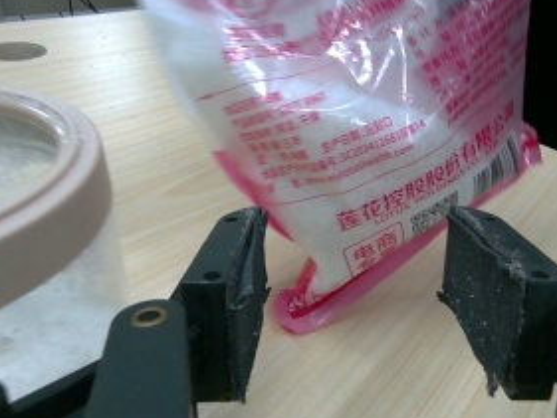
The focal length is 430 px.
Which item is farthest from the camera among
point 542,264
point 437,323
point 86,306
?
point 437,323

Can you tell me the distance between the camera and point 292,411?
154 mm

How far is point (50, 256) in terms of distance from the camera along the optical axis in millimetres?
93

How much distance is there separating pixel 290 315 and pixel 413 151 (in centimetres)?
8.5

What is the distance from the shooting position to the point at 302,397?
0.518 feet

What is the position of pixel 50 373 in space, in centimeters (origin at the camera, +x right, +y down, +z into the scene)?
(-5.5, 4.0, 11.1)

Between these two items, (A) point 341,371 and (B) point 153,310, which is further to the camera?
(A) point 341,371

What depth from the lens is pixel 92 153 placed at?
0.107 meters

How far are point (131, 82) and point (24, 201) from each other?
31.1 cm

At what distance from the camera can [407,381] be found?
0.165 m

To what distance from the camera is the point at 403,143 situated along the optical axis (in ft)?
0.501

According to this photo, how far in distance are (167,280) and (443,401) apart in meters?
0.126

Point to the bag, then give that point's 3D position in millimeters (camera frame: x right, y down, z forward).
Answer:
[369, 98], at (33, -39, 150)

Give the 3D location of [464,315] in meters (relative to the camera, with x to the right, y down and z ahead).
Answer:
(0.041, 0.024, 0.091)

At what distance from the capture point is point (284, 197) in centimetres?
15.3

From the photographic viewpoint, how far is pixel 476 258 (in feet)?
0.279

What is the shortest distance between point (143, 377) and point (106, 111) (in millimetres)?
303

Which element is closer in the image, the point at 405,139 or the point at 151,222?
the point at 405,139
